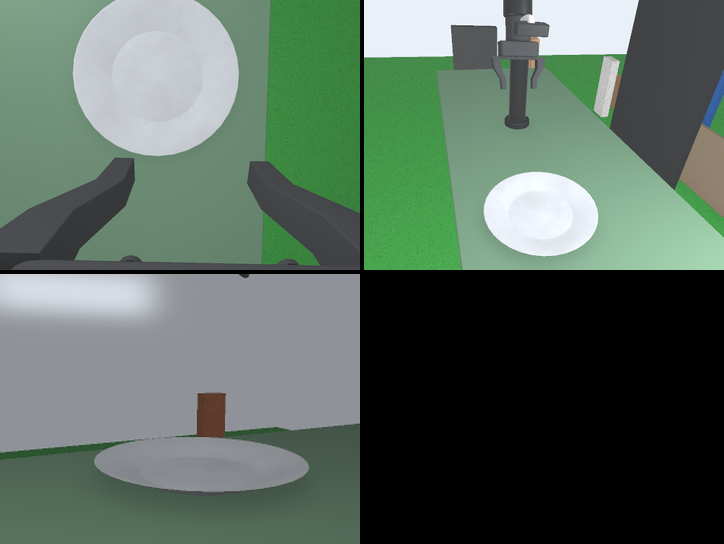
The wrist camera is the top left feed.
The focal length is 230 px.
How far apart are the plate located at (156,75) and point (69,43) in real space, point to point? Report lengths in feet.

0.5 feet.

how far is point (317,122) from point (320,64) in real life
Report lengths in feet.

1.2 feet.

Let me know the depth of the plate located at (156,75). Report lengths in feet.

1.3 feet.

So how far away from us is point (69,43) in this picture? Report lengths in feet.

1.3 feet.

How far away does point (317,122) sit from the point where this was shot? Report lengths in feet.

4.5 feet.

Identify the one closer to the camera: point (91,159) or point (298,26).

Point (91,159).

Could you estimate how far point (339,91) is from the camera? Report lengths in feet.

4.5 feet.

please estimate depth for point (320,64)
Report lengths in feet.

4.5 feet.

